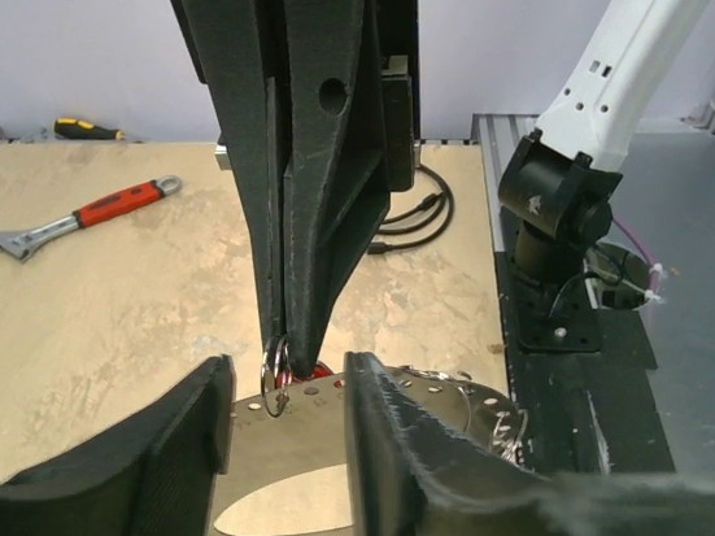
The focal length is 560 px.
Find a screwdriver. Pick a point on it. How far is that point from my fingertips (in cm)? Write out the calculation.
Where the fingertips would meet: pixel (291, 362), depth: about 14.8 cm
Screwdriver: pixel (70, 129), depth: about 85.1 cm
Forward = object depth - fingertip depth = 85.1 - 14.8 = 70.3 cm
Right of the fingertips: about -37.7 cm
Down from the fingertips: about -24.2 cm
Total distance = sqrt(forward^2 + right^2 + down^2) = sqrt(70.3^2 + (-37.7)^2 + (-24.2)^2) = 83.4 cm
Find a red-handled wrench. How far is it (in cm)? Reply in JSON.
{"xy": [20, 243], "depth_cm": 64.4}
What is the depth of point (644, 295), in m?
0.52
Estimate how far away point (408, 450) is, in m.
0.08
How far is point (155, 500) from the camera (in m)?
0.07
